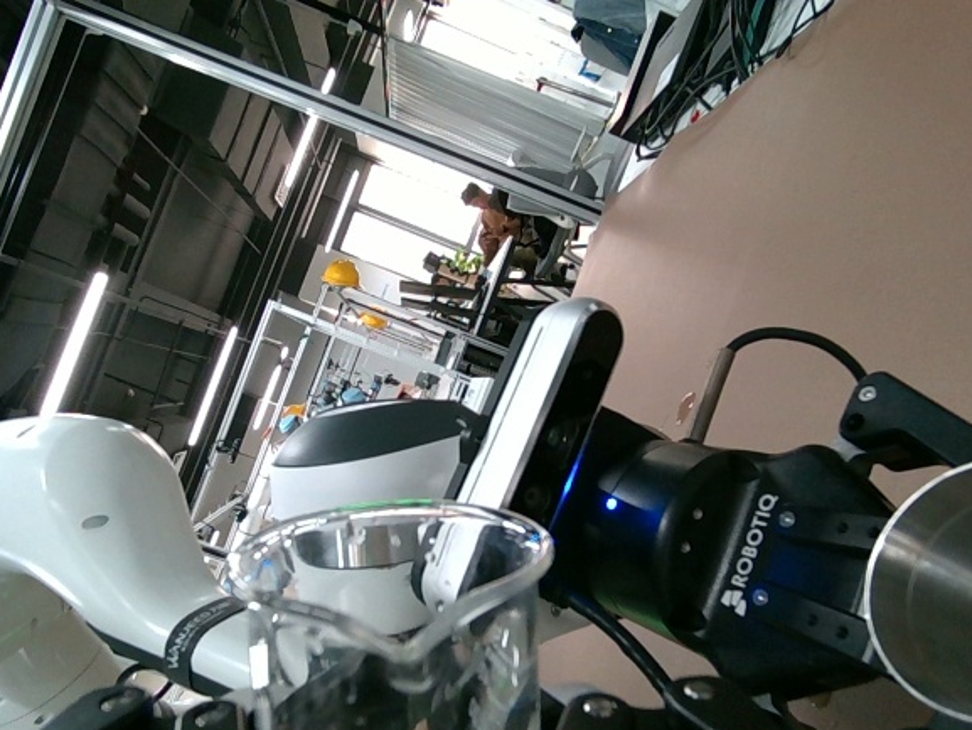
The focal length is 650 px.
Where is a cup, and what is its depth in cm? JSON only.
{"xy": [393, 614], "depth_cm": 12.2}
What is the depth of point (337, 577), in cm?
12.4
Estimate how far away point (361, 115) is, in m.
1.276
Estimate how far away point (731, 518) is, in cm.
18.0
